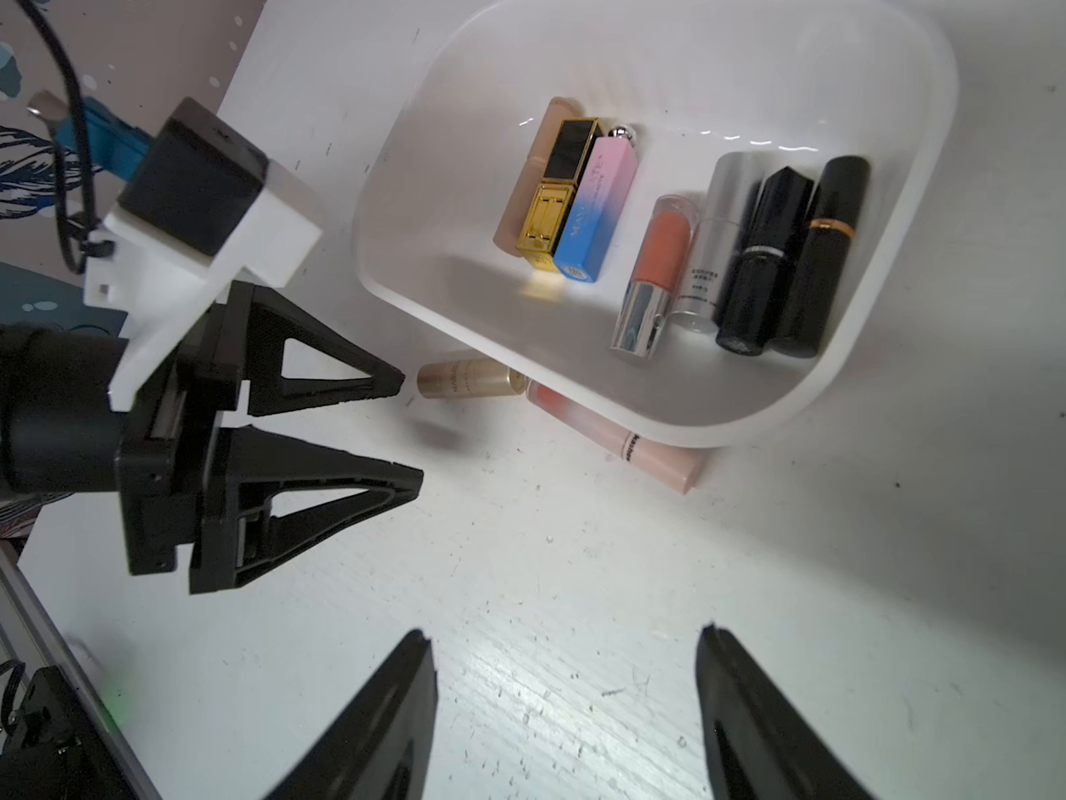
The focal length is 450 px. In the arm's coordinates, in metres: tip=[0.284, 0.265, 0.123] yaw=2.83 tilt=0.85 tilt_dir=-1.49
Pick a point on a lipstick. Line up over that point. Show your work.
Lipstick: at (763, 271)
Going straight down, the gripper lands at: (668, 599)
Gap right in the image ≈ 0.053 m
Gap up in the image ≈ 0.126 m
Image right, in the arm's axes = (cos(yaw), sin(yaw)) = (cos(2.83), sin(2.83)) = (-0.952, 0.307)
Image up, in the arm's axes = (-sin(yaw), cos(yaw)) = (-0.307, -0.952)
Move = gap right × image right + gap up × image up = 0.053 × (-0.952, 0.307) + 0.126 × (-0.307, -0.952) = (-0.089, -0.104) m
Target = tip + move = (0.284, 0.265) + (-0.089, -0.104) = (0.195, 0.161) m
Length of the move = √((-0.089)² + (-0.104)²) = 0.137 m
Lined up to begin with (within 0.02 m)? 0.137 ≥ 0.02, so no
